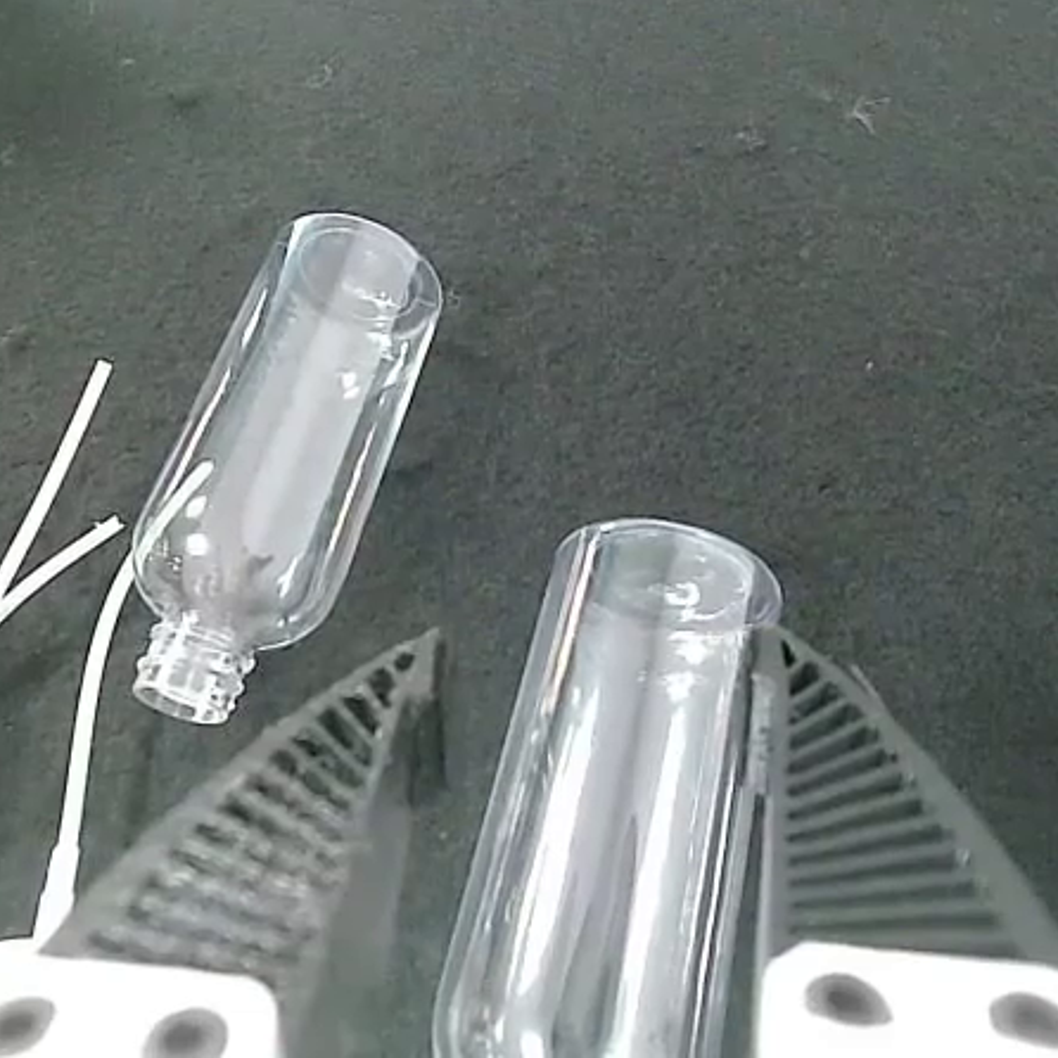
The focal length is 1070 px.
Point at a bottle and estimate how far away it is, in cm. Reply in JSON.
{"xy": [297, 416], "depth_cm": 21.4}
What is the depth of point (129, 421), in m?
0.254
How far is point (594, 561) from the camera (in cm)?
18.2
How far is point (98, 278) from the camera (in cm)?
28.3
